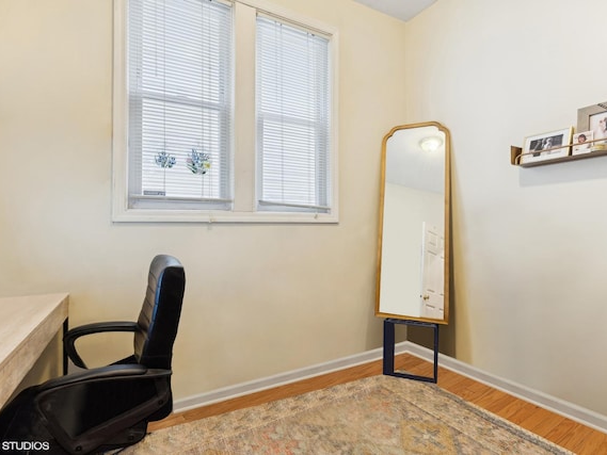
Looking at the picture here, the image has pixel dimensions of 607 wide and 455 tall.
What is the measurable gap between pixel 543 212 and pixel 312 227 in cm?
148

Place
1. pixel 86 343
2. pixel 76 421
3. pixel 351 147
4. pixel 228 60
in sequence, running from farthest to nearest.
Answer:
pixel 351 147, pixel 228 60, pixel 86 343, pixel 76 421

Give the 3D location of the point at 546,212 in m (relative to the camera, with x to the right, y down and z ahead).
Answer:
(1.48, -0.09, 2.06)

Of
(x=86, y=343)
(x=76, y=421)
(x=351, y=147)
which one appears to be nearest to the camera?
(x=76, y=421)

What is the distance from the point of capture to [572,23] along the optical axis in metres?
1.94

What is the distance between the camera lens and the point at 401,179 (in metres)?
2.70

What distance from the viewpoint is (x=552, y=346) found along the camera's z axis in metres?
2.04

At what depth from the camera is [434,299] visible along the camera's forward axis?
2509 mm

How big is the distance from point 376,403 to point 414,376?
0.45m

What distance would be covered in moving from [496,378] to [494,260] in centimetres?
80

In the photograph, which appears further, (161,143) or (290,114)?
(290,114)

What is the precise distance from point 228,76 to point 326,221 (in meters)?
1.21

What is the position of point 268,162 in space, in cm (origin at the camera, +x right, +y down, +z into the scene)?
(-25, -46, 241)

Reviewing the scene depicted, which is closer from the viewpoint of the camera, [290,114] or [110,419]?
[110,419]

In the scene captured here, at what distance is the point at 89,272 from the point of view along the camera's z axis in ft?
6.02

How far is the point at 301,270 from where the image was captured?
2.47 metres

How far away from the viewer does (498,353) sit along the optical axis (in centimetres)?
231

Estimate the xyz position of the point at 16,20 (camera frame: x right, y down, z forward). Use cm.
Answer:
(-143, -103, 168)

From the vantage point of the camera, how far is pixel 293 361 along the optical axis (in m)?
2.44

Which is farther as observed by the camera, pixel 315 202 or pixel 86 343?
pixel 315 202

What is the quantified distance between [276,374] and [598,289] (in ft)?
6.53

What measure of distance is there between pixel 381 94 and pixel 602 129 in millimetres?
1537

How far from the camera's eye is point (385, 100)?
2.89m
